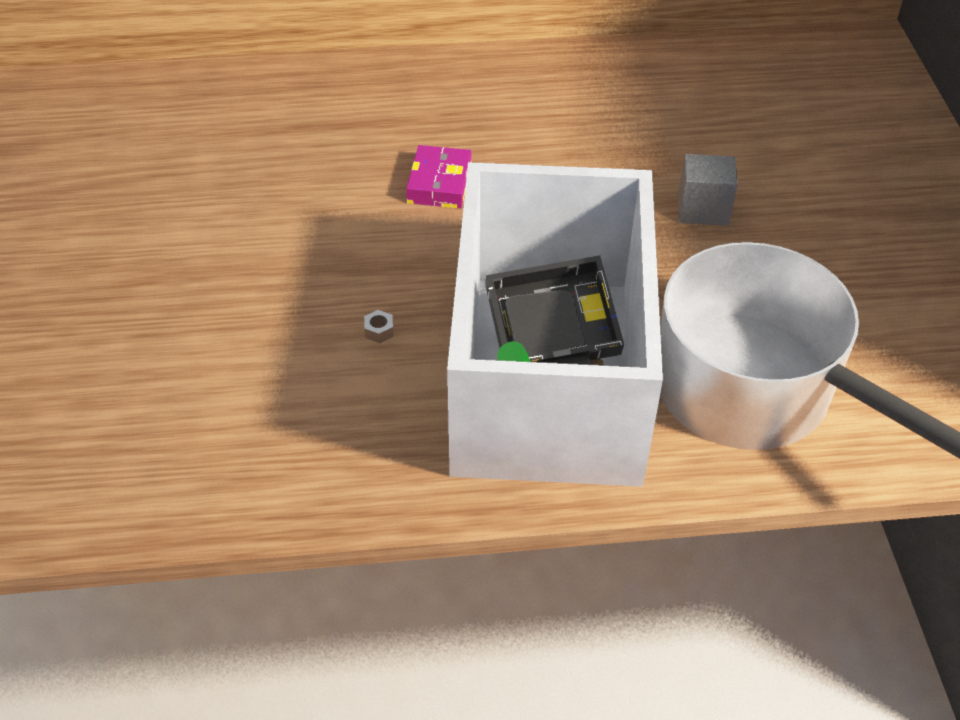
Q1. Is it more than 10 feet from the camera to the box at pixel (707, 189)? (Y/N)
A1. N.

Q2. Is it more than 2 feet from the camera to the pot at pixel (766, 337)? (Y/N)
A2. Y.

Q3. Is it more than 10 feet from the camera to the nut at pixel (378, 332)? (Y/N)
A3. N.

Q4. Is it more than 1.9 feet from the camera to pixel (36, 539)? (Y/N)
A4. Y.

